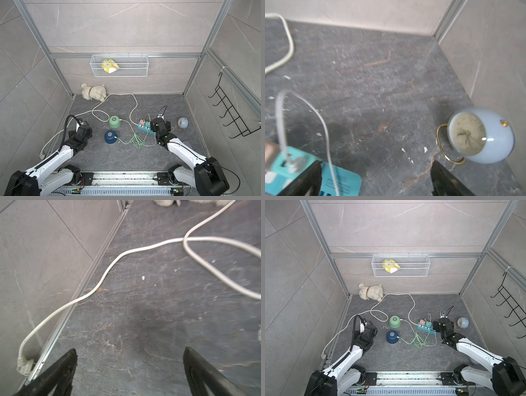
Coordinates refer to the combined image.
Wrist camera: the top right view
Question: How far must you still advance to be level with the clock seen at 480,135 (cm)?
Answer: 9.0 cm.

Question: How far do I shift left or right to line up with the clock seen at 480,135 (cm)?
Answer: 16.8 cm right.

